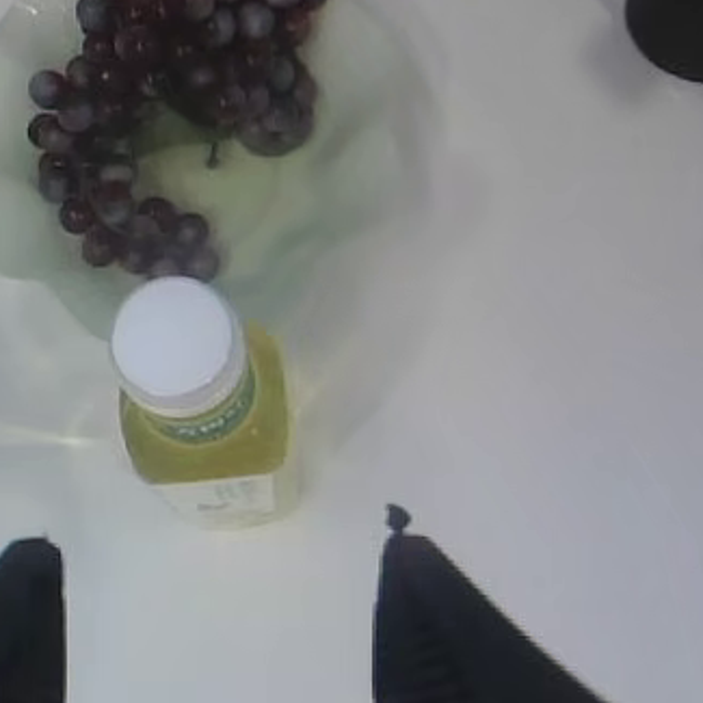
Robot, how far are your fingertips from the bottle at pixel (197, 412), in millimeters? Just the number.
207
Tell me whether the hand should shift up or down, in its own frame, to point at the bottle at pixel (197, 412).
down
